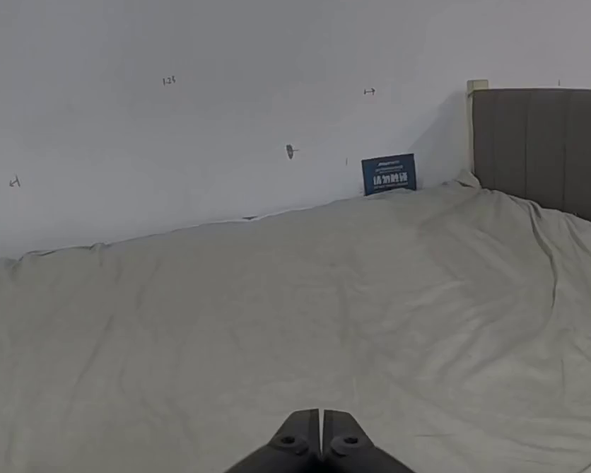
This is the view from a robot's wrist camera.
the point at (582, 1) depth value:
43 inches.
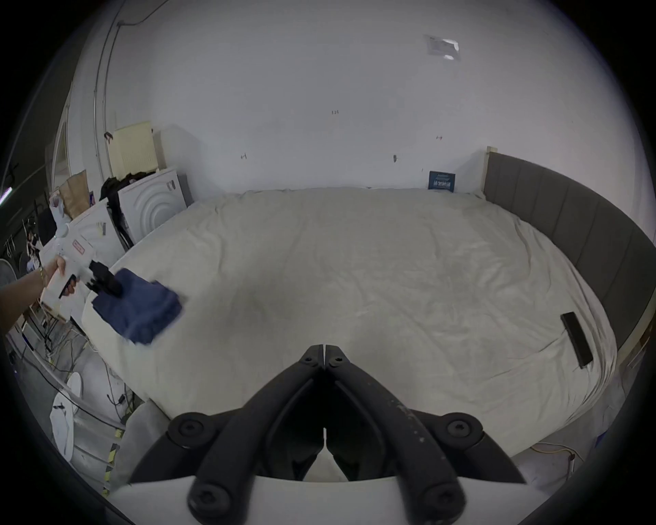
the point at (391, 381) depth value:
9 inches.
